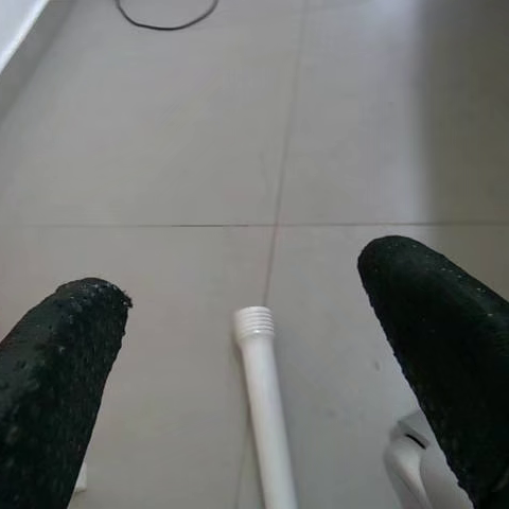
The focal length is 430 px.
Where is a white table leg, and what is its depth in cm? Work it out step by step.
Location: (263, 391)
Opposite edges: (249, 410), (281, 406)
Size in pixels = sqrt((281 - 249)^2 + (410 - 406)^2) = 32 px
Real size ≈ 4.1 cm
Depth = focal length * real size / size in pixels = 430 * 4.1 / 32 = 55.1 cm
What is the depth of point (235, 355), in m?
0.59
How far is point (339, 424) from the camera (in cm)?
50.8
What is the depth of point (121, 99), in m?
0.97
